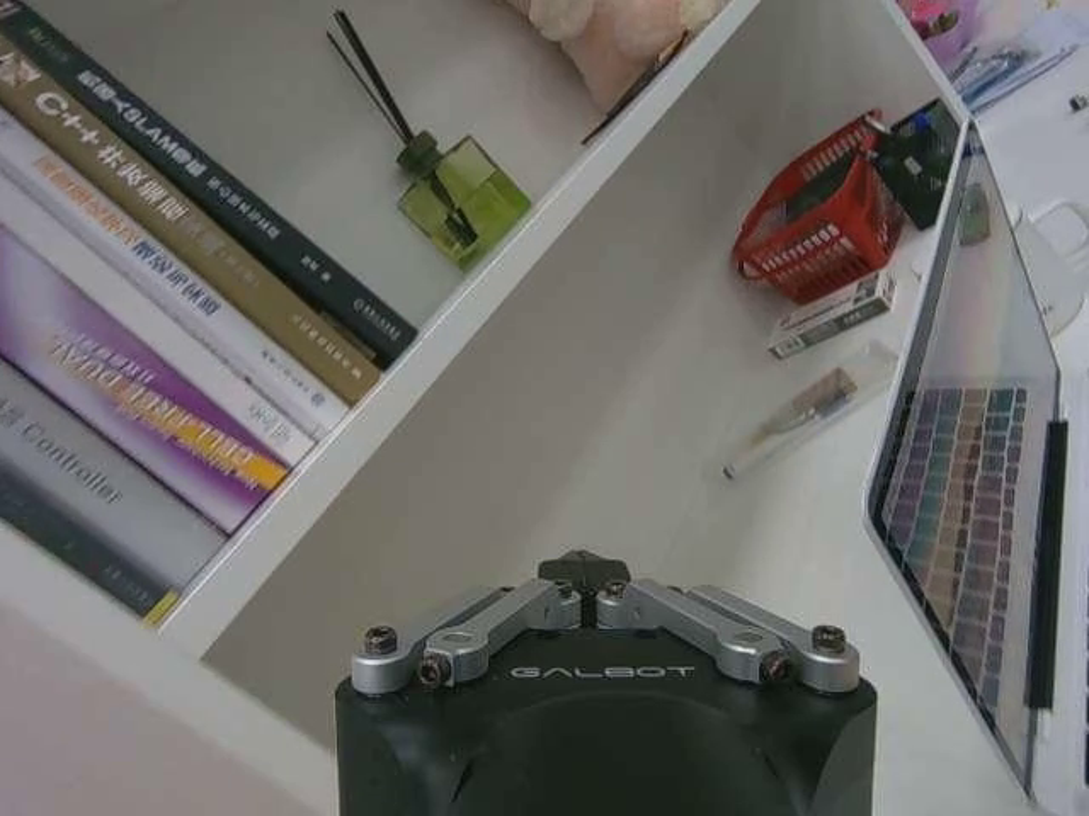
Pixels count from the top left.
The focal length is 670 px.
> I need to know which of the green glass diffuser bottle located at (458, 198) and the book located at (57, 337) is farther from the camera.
The green glass diffuser bottle.
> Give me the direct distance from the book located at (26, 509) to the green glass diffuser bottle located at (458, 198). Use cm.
About 44.8 centimetres.
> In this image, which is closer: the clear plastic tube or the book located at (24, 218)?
The book.
